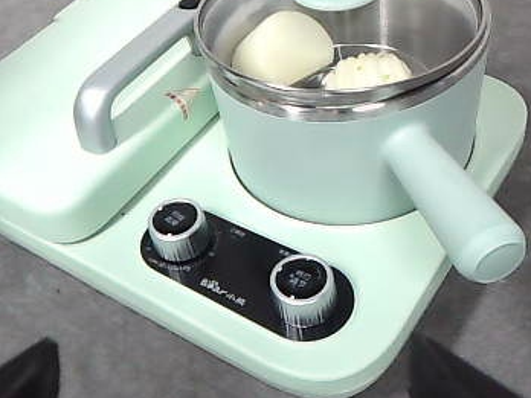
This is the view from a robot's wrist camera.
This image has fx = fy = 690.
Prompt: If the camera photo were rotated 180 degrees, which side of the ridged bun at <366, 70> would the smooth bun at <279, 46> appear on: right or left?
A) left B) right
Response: B)

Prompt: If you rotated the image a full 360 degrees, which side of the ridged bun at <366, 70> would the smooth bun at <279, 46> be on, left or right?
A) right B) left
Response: B)

